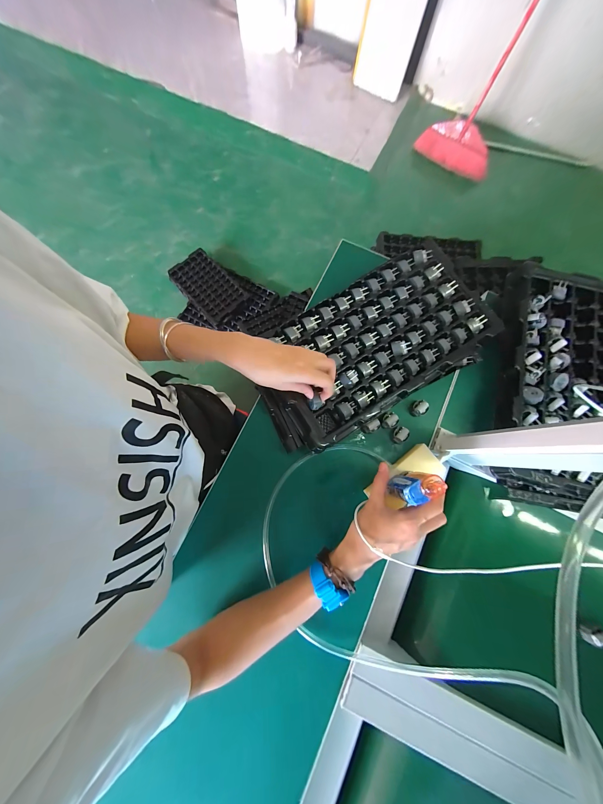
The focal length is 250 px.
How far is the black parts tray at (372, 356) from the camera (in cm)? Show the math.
Edge pixels: (268, 411), (473, 293)
Real size: about 38.4 cm
Size in the image = sqrt((473 - 268)^2 + (411 - 293)^2) = 237 px
Distance = focal length * real size / size in the image = 250 * 38.4 / 237 = 40.5 cm
